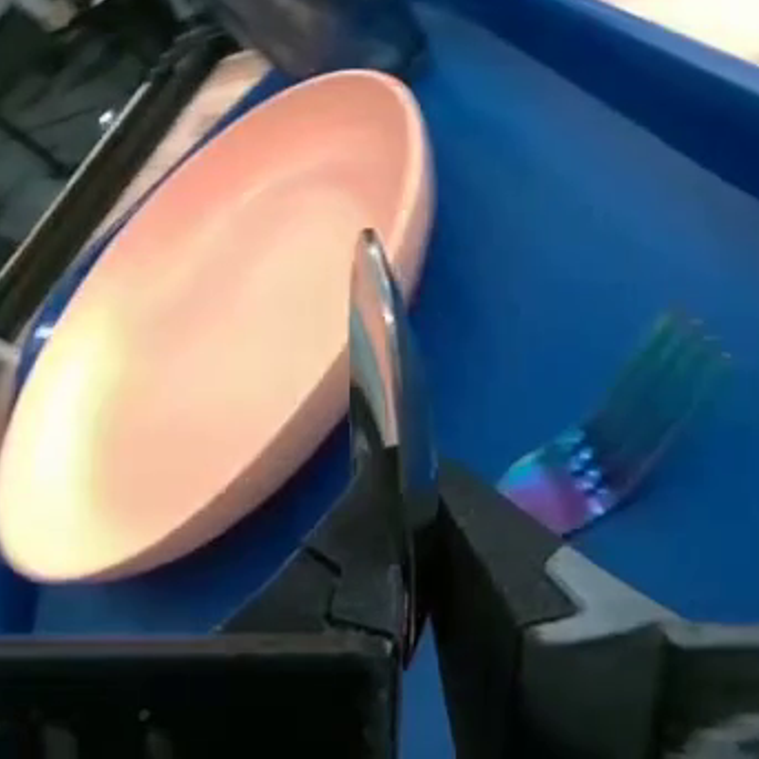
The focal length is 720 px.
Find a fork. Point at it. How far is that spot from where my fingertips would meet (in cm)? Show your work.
Where the fingertips would meet: at (414, 484), depth ≈ 10.9 cm
Fork: at (576, 479), depth ≈ 18.0 cm
Forward = object depth - fingertip depth = 18.0 - 10.9 = 7.1 cm
Right of the fingertips ≈ 4.8 cm
Down from the fingertips ≈ 1.1 cm
Distance = √(forward² + right² + down²) = √(7.1² + 4.8² + 1.1²) = 8.6 cm
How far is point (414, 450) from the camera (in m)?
0.09
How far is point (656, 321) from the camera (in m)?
0.19
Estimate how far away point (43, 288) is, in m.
0.57
